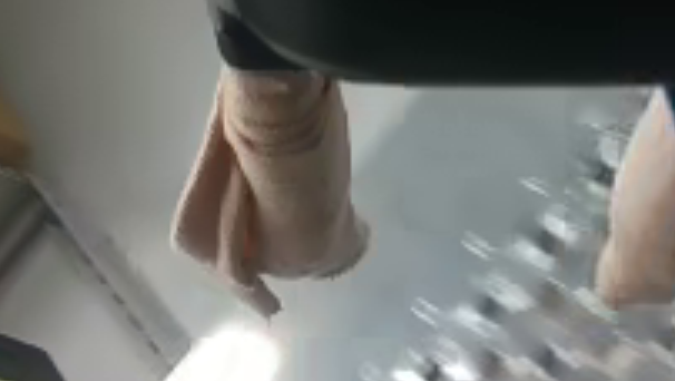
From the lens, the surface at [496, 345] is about 0.22 meters away.
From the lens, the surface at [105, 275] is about 1.35 meters away.
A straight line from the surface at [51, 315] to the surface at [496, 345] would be 1.25 meters long.
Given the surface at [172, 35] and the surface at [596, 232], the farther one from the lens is the surface at [172, 35].
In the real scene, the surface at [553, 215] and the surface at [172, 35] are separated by 1.30 meters, point to point.
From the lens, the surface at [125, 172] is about 1.42 meters away.
